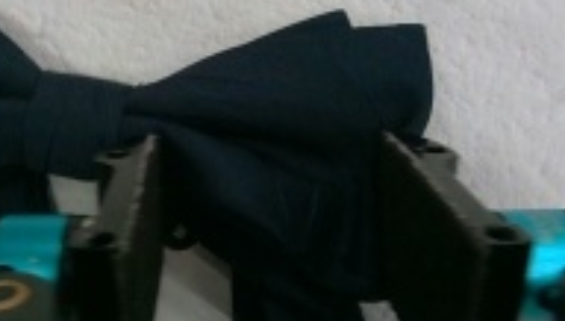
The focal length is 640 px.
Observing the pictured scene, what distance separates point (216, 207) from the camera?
0.095 m

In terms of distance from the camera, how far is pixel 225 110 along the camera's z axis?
0.097 m

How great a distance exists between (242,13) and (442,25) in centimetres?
3.7

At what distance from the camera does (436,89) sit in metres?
0.116

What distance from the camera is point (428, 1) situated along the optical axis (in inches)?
4.82

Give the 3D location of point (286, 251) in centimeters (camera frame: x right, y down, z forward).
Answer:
(0.0, 1.4, 9.6)

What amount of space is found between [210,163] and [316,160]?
16 millimetres

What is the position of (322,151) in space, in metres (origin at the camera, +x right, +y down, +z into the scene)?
(0.006, -0.001, 0.099)

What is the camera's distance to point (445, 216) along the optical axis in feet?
0.257

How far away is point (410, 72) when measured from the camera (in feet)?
0.350

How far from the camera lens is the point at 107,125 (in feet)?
0.319

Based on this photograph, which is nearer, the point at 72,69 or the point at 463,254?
the point at 463,254

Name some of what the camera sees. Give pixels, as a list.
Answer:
- bow tie (66, 113)

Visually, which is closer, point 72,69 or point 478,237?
point 478,237

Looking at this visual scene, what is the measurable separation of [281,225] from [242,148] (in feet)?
0.044

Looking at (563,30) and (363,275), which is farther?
(563,30)

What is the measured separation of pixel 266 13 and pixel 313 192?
0.134 feet

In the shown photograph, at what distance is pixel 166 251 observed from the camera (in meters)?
0.101
